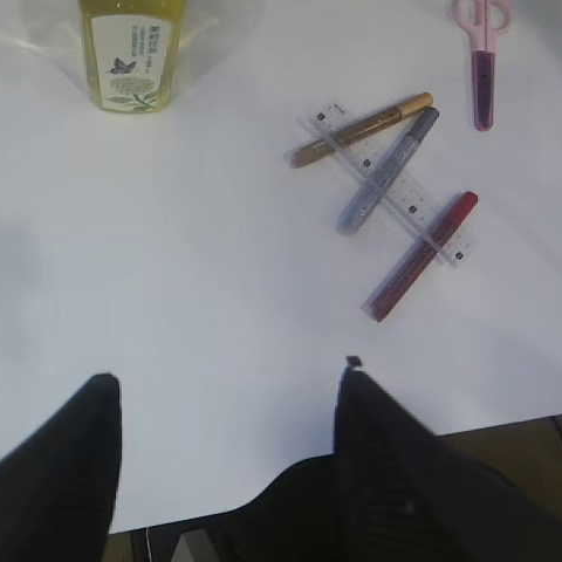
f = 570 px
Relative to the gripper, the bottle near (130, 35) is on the left.
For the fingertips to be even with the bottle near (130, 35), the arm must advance 24.2 cm.
